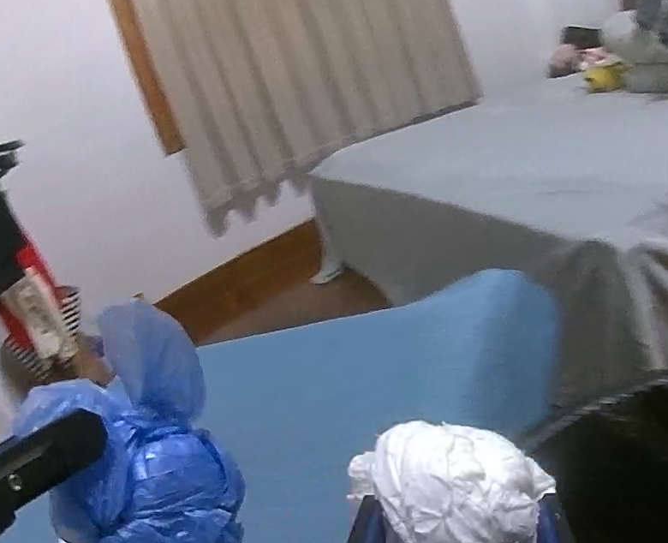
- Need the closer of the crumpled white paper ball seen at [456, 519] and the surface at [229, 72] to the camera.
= crumpled white paper ball seen at [456, 519]
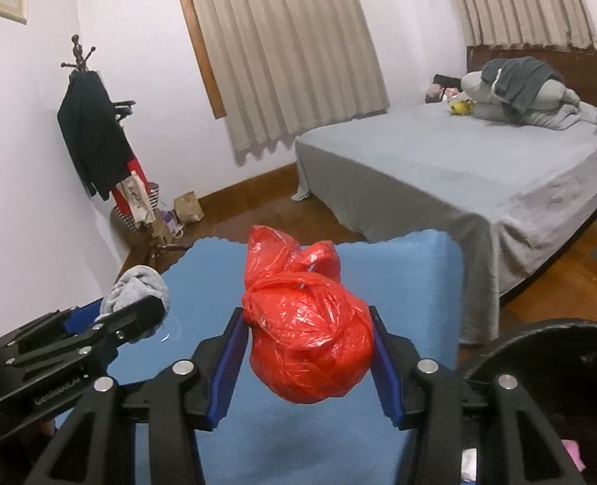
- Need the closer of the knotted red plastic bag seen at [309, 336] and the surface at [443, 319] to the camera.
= knotted red plastic bag seen at [309, 336]
